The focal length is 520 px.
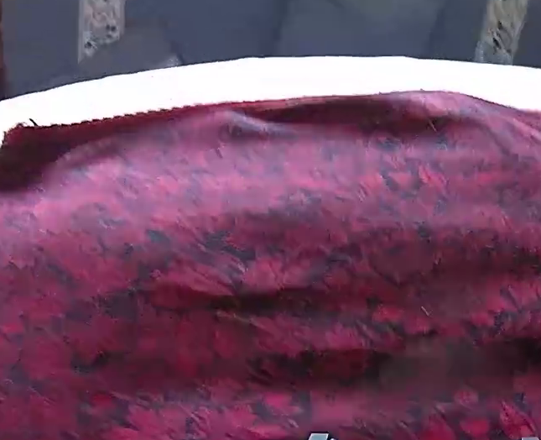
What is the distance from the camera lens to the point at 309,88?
0.456 m

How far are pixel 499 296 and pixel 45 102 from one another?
1.489 feet

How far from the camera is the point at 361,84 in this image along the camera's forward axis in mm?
469

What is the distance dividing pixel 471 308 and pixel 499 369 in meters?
0.024

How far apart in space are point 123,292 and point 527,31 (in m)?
1.367

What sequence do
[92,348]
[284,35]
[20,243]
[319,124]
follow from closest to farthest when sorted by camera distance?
1. [92,348]
2. [20,243]
3. [319,124]
4. [284,35]

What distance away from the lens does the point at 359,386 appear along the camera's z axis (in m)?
0.150

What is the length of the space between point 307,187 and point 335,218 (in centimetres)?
2.2

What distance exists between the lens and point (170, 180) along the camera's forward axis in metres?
0.222

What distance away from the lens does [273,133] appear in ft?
0.805

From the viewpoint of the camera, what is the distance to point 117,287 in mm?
178

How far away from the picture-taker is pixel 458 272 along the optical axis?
0.577 feet

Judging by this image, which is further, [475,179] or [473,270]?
[475,179]

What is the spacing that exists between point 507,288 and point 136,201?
15.0 centimetres

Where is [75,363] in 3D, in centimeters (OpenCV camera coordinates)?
(-6.8, 4.3, 16.1)

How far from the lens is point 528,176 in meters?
0.212

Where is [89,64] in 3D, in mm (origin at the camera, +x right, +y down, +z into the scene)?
(-461, -386, 1182)

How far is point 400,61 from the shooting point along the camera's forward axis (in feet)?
1.755

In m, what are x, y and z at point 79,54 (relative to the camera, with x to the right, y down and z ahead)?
(-0.488, -0.411, 1.170)

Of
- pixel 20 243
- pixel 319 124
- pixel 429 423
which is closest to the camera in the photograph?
pixel 429 423

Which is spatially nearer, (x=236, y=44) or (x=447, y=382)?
(x=447, y=382)

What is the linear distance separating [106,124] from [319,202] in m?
0.136

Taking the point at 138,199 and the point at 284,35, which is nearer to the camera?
the point at 138,199
